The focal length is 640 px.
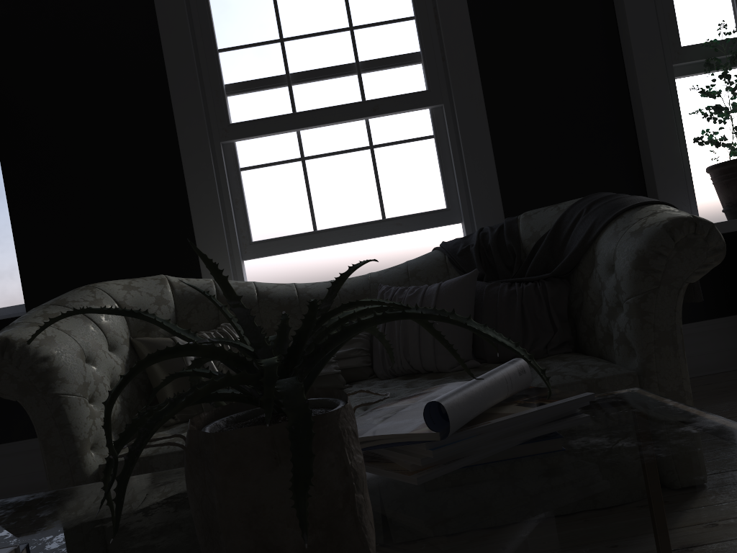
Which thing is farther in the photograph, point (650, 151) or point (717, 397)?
point (650, 151)

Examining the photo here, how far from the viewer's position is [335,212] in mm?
3920

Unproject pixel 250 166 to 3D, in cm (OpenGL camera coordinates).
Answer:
(-73, 75, -391)

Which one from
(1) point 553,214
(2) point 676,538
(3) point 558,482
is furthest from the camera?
(1) point 553,214

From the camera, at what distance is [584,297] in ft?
9.15

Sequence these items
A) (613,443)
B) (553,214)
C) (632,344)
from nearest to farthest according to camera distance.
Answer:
(613,443)
(632,344)
(553,214)

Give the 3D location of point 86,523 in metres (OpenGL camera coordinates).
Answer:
(-0.48, -0.39, -1.07)

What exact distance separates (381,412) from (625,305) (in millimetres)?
1597

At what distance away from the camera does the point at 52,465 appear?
2274 mm

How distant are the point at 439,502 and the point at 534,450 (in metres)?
0.22

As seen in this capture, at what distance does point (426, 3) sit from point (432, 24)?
0.42 feet

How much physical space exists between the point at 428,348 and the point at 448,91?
71.0 inches

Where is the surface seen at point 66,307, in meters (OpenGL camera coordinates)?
(-1.28, -0.08, -2.71)

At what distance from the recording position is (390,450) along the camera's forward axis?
0.98 metres

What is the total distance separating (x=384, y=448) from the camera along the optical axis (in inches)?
36.6

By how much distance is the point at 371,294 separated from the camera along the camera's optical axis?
10.8 ft

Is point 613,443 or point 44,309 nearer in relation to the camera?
point 613,443

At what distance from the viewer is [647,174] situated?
392 centimetres

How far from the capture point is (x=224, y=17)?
12.7 feet

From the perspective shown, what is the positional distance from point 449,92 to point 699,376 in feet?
7.61

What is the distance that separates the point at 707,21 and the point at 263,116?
9.08 feet

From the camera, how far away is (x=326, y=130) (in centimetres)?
392

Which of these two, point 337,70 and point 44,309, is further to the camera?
point 337,70
